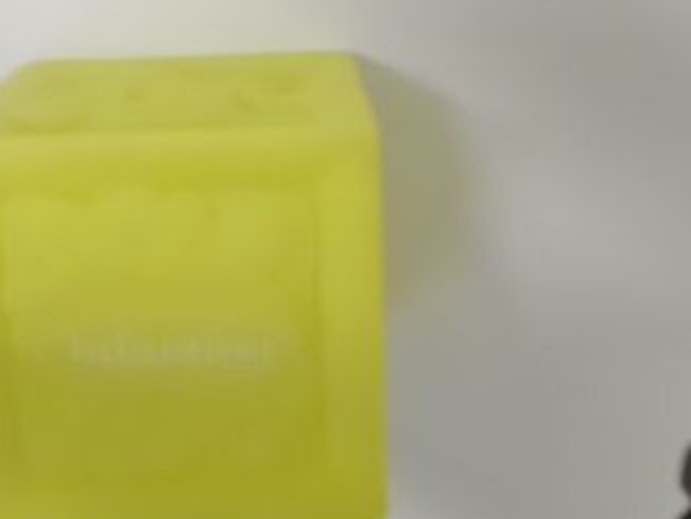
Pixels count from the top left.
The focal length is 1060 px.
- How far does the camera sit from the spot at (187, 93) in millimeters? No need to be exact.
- 149 mm
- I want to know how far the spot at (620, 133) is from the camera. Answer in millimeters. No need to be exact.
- 183 mm
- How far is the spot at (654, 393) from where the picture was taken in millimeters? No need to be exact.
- 200 mm
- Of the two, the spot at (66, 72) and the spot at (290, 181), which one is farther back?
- The spot at (66, 72)
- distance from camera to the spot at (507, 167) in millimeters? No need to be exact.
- 184 mm
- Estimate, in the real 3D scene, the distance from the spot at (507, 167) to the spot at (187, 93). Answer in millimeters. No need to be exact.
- 61 mm
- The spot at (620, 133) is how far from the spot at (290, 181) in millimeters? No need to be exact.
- 76 mm
